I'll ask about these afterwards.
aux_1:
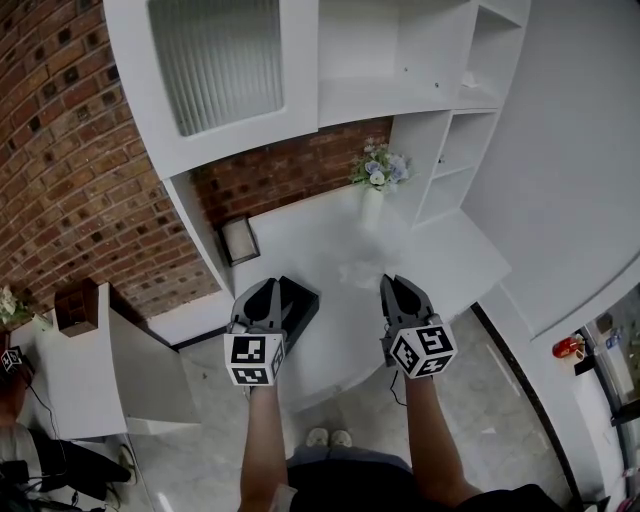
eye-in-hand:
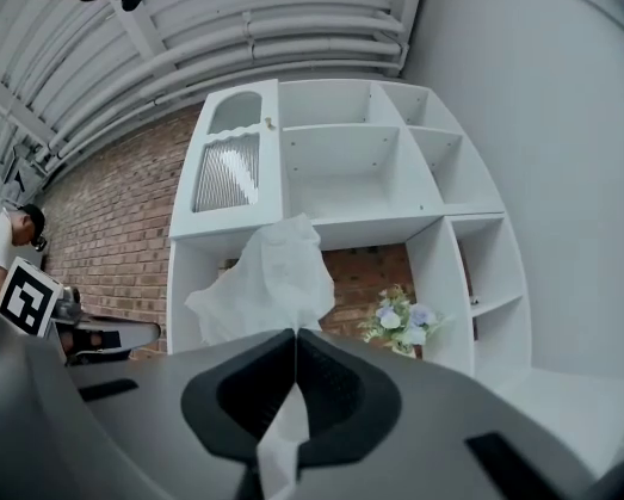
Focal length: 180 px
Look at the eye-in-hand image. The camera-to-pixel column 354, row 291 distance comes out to 64.4 cm.
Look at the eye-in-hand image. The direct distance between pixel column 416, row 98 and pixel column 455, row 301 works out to 83.8 cm.
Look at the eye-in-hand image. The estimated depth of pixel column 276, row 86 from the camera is 51.0 cm.
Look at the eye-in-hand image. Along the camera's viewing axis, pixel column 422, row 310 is 38.8 cm out.
